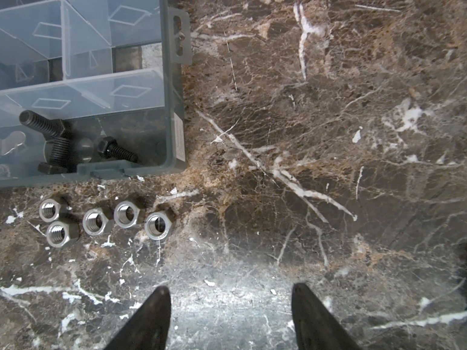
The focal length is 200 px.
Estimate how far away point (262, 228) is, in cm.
18.5
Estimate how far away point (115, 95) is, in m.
0.173
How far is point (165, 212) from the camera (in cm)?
18.6
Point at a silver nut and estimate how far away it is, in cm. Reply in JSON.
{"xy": [158, 222], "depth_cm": 19.5}
